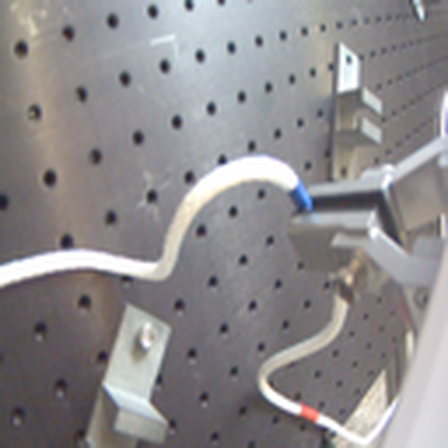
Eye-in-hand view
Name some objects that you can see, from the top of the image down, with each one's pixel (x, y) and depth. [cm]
- metal bracket: [351, 131], 27.2 cm
- metal bracket: [124, 414], 15.7 cm

